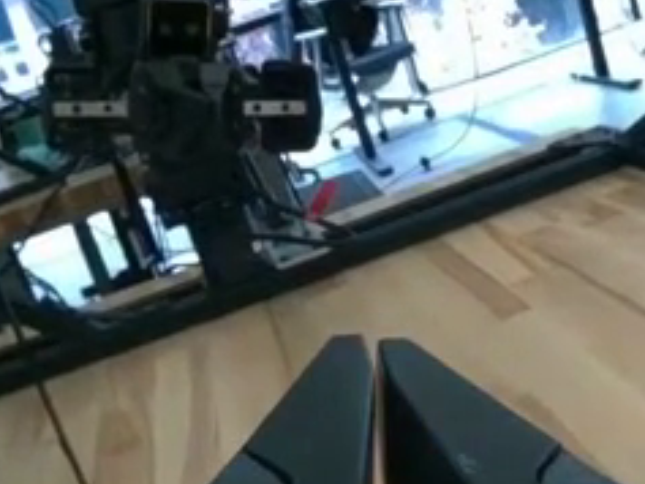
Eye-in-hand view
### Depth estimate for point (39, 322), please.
Around 29.3 in.

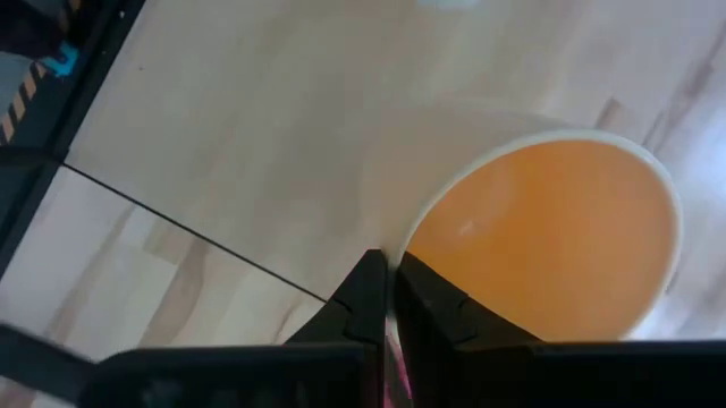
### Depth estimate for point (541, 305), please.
Around 5.3 in.

